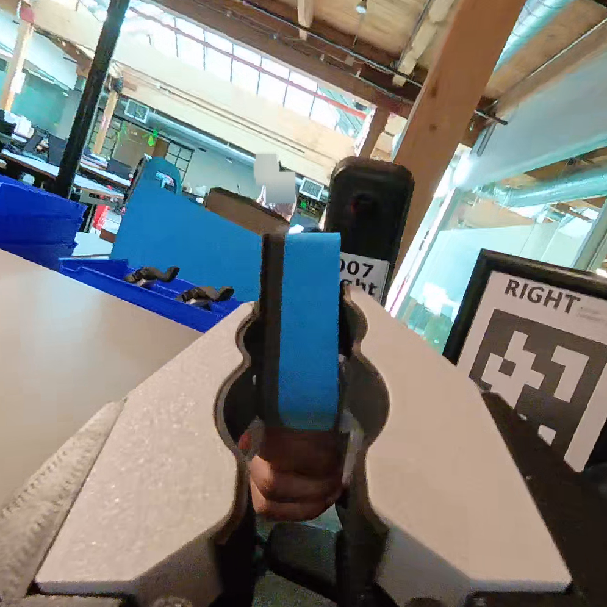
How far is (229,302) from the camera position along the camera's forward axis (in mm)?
875

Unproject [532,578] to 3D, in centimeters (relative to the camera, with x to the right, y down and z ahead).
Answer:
(2.9, 3.6, 6.0)

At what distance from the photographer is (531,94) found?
4.924 m

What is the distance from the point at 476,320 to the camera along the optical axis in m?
0.663

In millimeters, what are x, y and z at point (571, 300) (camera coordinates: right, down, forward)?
(310, 2, 575)

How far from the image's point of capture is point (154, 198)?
3.047 ft

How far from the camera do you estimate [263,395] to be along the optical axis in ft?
0.407

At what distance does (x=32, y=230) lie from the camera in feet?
2.649

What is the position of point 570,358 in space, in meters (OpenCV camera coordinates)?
(0.306, 0.068, 0.565)

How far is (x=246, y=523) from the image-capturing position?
0.241ft

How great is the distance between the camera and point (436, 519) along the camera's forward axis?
68 mm

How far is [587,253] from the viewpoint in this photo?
2.897 m
